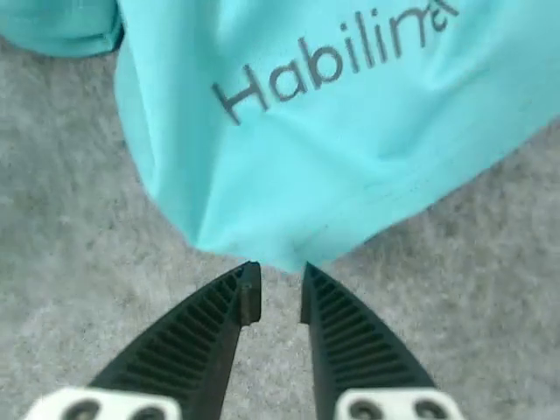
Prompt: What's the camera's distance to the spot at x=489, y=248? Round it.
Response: 18cm

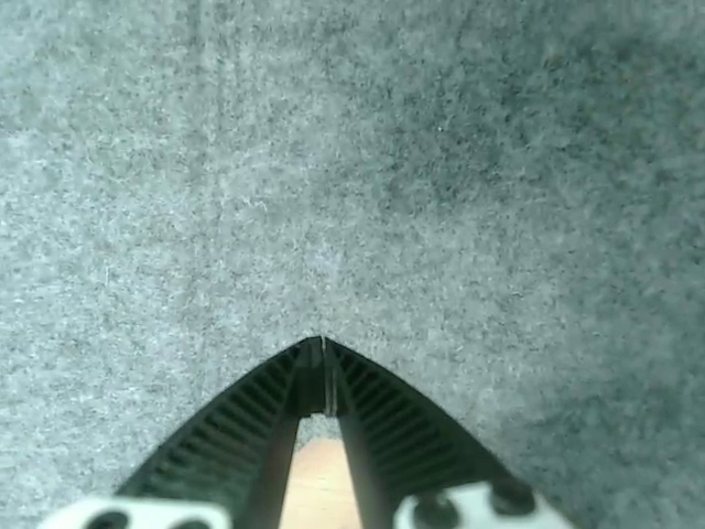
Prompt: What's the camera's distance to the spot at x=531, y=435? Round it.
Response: 20cm

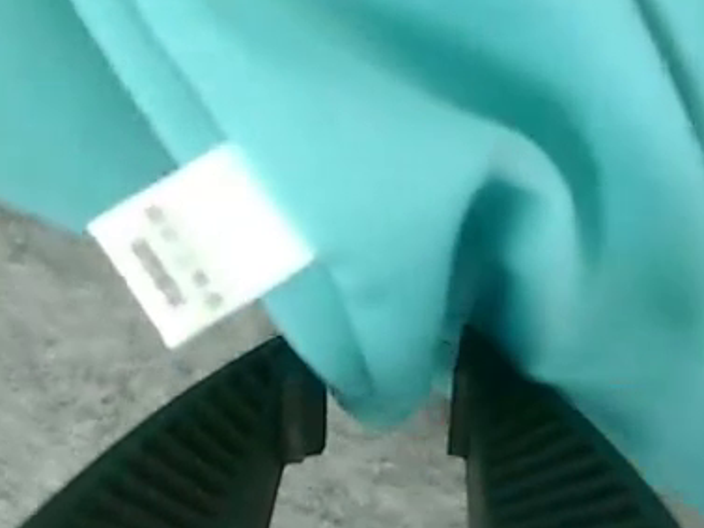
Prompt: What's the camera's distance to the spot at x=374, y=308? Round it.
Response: 11cm

